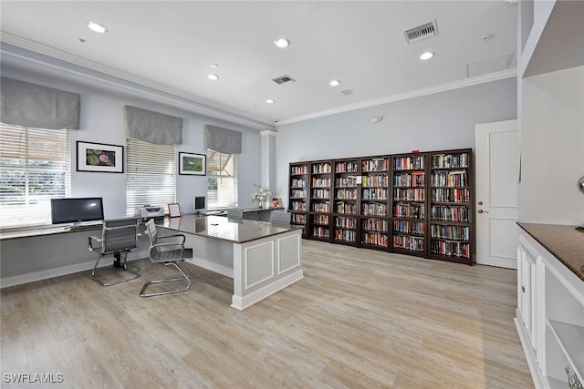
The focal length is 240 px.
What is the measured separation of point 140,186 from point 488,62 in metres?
5.85

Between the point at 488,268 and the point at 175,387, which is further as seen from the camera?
the point at 488,268

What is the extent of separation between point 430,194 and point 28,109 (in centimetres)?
609

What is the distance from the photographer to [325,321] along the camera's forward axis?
2.32 metres

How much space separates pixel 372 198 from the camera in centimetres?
506

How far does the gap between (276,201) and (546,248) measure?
5.43 m

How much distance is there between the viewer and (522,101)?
2143 millimetres

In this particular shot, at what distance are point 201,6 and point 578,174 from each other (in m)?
3.68

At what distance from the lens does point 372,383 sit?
1591 mm

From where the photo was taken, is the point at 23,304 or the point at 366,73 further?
the point at 366,73

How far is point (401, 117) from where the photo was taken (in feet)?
15.9

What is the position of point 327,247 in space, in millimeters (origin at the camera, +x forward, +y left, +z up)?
(5098, -733, -1104)

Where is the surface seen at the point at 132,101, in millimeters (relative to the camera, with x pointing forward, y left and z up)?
(4215, 2747, 1606)

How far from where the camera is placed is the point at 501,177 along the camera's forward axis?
374cm

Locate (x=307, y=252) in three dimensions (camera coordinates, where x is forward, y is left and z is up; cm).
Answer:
(465, -30, -111)

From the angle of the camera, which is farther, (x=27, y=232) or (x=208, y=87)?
(x=208, y=87)

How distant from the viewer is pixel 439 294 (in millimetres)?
2863

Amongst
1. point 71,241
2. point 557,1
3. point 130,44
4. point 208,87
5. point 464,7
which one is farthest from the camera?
point 208,87

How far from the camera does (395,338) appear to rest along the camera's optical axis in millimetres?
2059

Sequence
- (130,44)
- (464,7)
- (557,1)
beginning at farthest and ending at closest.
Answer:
(130,44) → (464,7) → (557,1)

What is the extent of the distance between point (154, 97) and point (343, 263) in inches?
167

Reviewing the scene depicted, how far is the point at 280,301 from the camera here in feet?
8.87

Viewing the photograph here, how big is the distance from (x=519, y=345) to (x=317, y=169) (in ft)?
14.8
